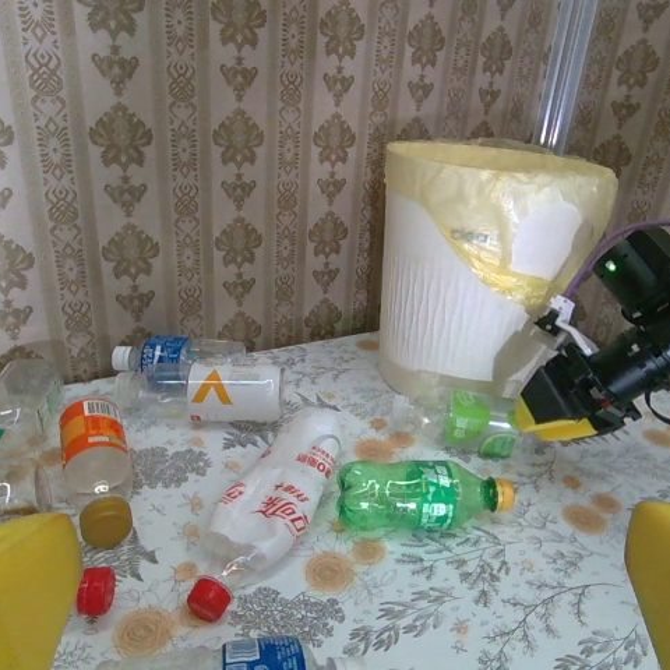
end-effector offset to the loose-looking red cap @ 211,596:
Left: 9.4 cm / down: 26.7 cm / forward: 19.8 cm
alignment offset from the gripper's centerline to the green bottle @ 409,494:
Right: 5.9 cm / down: 25.8 cm
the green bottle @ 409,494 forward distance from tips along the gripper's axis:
29.5 cm
